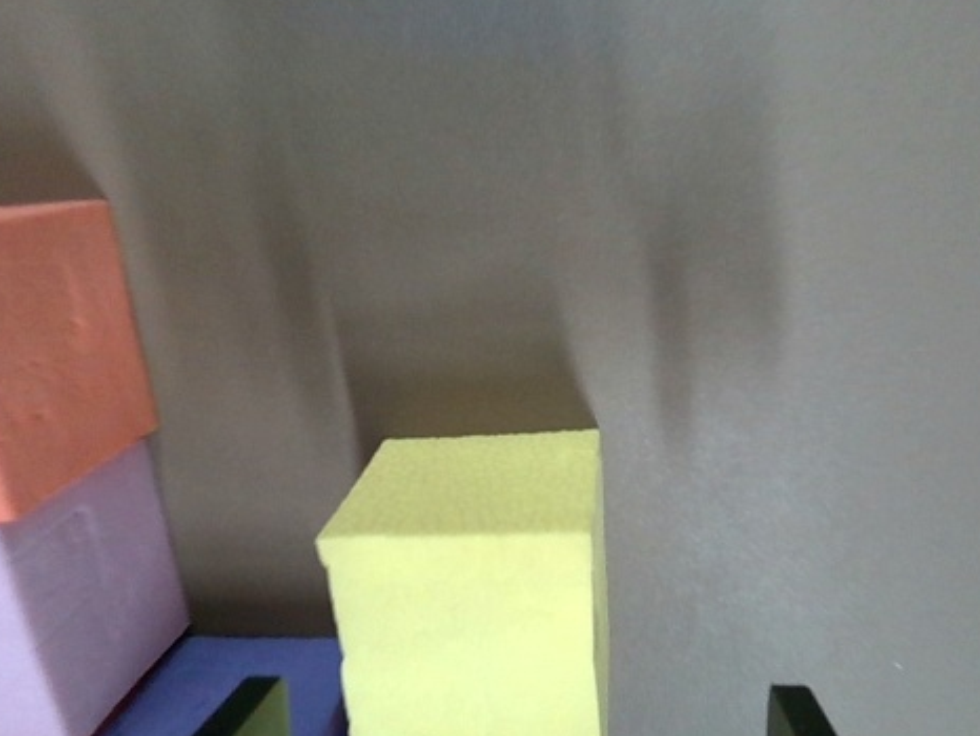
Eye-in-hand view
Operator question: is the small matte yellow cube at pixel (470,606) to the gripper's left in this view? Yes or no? yes
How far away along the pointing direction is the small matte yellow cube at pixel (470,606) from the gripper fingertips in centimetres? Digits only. 0.8
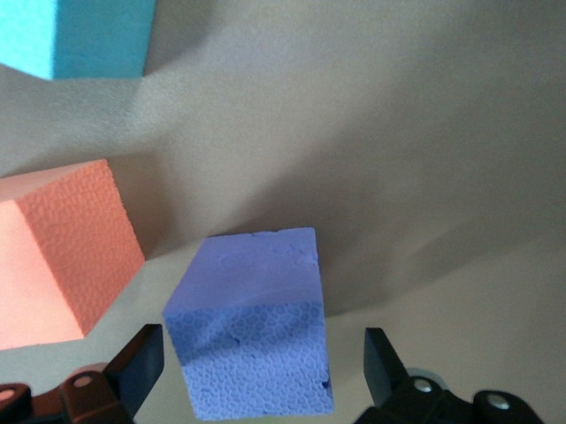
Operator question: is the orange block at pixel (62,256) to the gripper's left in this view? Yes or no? yes
